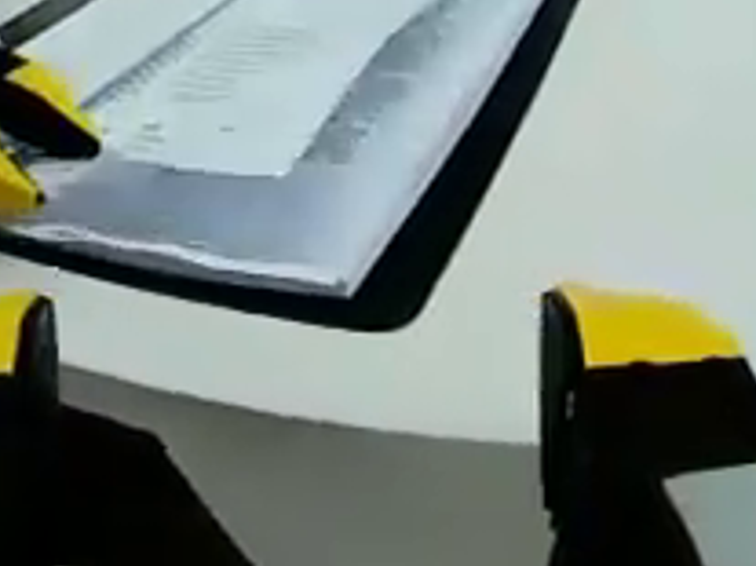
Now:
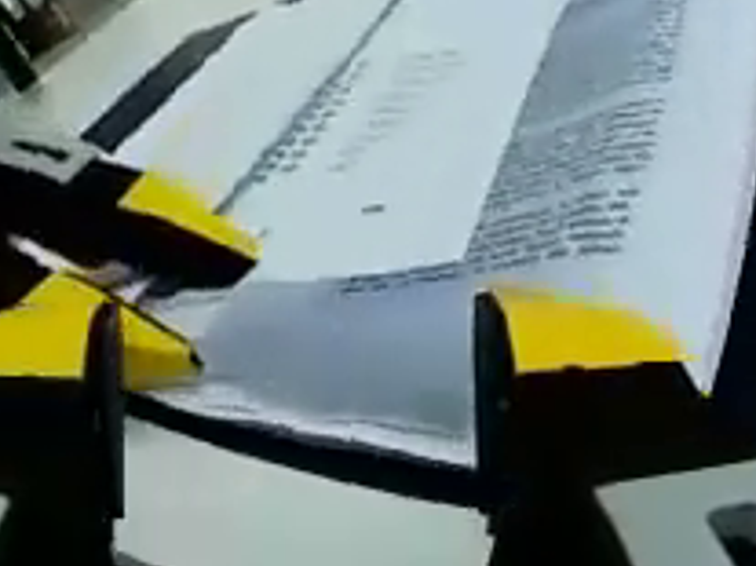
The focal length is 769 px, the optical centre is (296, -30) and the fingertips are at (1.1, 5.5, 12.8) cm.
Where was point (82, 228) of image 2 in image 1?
out of view
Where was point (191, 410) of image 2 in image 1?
[30, 236]
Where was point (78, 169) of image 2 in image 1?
out of view
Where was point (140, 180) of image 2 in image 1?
[26, 65]
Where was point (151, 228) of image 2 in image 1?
[28, 101]
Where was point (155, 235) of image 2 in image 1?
[29, 108]
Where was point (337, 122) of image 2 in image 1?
[181, 67]
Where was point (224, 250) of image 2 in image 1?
[81, 132]
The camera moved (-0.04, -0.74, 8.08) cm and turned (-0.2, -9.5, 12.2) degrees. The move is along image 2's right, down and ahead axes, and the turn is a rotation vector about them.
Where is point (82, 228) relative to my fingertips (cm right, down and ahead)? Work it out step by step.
Match in image 1: out of view, so can't triangulate
Depth: about 23.9 cm
Right of the camera: about -7.1 cm
Down from the camera: about 8.6 cm
Offset = (right, down, depth) - fingertips = (-7.1, 8.6, 23.9) - (1.1, 5.5, 12.8) = (-8.2, 3.1, 11.1) cm
Would the fingertips close on that exact spot? no
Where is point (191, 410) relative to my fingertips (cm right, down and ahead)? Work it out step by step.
Match in image 1: (30, 236)
Lens distortion: too large to triangulate
Depth: about 16.9 cm
Right of the camera: about -2.6 cm
Down from the camera: about 11.1 cm
Offset = (right, down, depth) - fingertips = (-2.6, 11.1, 16.9) - (1.1, 5.5, 12.8) = (-3.7, 5.6, 4.1) cm
Would the fingertips close on that exact spot? no
